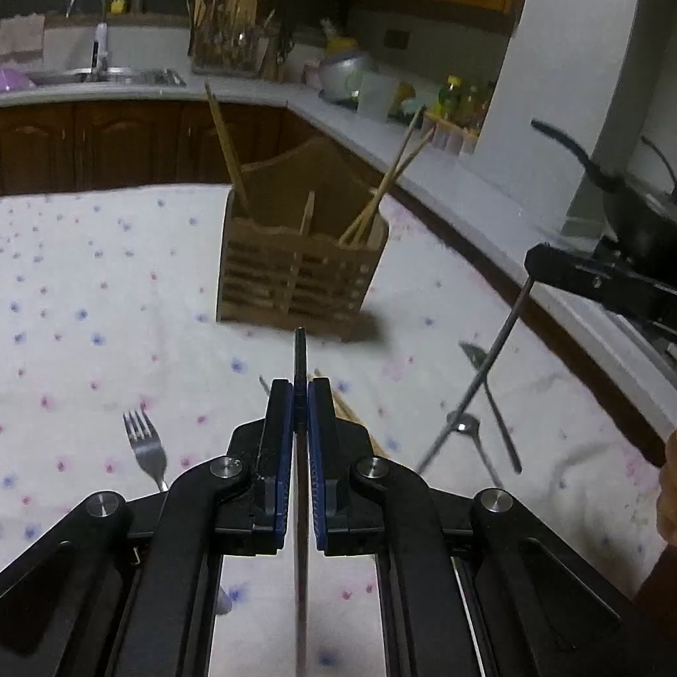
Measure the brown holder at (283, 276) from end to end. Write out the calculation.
True size ≈ 19.3 cm
Edges: (291, 329), (319, 137)
Apparent size = √((319 − 291)² + (329 − 137)²) = 194 px
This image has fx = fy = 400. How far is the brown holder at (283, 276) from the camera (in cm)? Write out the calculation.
Distance = focal length × true size ÷ apparent size = 400 × 19.3 ÷ 194 = 39.8 cm
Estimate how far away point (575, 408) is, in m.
0.395
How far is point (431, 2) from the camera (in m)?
1.283
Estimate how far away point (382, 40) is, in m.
1.588
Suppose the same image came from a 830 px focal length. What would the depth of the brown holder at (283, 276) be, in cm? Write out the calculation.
Distance = focal length × true size ÷ apparent size = 830 × 19.3 ÷ 194 = 82.6 cm
